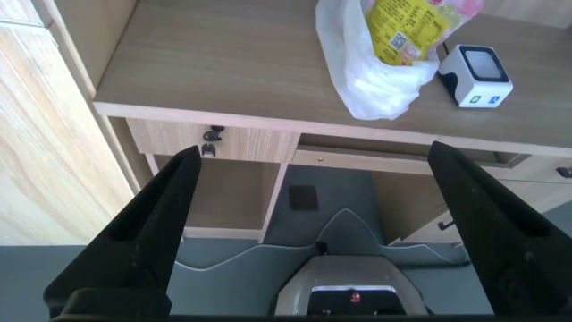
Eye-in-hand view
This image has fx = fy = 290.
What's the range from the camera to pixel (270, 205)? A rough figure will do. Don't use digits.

seventy-four centimetres

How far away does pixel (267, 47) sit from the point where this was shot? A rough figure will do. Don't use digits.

fifty-three centimetres

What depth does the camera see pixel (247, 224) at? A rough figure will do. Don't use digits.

eighty-eight centimetres

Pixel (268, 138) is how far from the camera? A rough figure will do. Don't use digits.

fifty centimetres

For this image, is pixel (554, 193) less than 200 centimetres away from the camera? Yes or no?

yes

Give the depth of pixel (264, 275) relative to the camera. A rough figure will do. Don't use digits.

ninety-two centimetres

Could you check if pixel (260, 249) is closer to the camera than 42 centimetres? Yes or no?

no

